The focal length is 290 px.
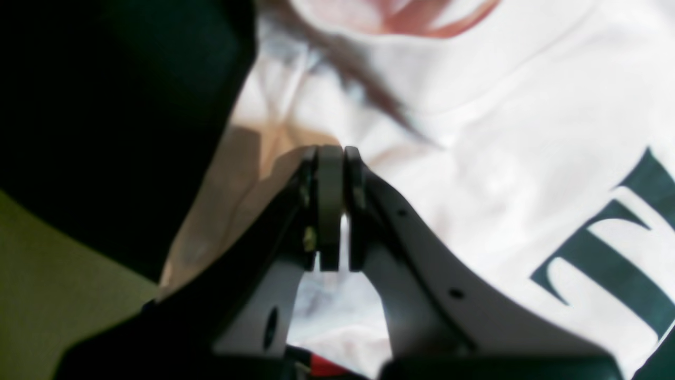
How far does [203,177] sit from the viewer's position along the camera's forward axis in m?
0.13

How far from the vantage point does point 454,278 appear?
6.1 centimetres

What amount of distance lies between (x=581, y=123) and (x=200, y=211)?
0.576 ft

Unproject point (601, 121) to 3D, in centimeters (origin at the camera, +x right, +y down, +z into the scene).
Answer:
(11.8, -3.1, 12.8)

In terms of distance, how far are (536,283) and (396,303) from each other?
0.361 ft

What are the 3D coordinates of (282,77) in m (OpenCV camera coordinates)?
(-0.023, -0.046, 0.117)

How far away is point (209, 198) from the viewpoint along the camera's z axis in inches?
5.07

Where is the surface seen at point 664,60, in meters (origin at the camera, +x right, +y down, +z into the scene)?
(0.143, -0.057, 0.123)

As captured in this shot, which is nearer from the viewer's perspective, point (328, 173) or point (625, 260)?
point (328, 173)

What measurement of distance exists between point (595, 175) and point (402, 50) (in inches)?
4.21

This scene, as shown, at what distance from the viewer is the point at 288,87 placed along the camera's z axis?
0.387 feet

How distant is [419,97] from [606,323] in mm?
154

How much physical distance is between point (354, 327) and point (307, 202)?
3.27 inches

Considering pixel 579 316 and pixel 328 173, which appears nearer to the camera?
pixel 328 173

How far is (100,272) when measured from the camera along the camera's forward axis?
0.14 metres

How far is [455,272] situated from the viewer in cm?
6.3

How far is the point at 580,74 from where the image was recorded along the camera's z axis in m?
0.12

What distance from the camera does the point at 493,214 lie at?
131 millimetres

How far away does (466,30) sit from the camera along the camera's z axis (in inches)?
4.39

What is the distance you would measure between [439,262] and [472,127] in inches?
3.26
